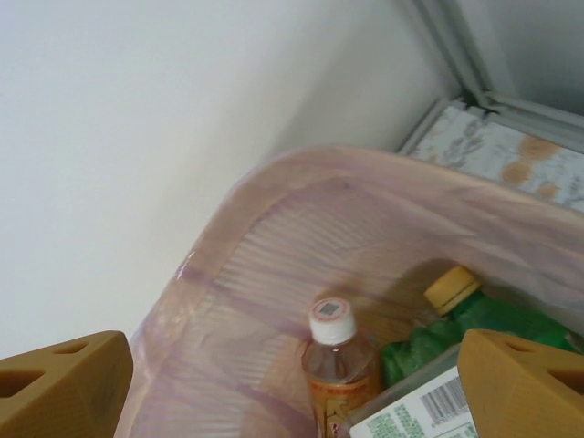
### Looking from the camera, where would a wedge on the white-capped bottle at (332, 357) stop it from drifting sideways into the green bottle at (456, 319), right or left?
Right

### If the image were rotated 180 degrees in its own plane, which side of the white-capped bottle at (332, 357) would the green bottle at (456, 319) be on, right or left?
Left

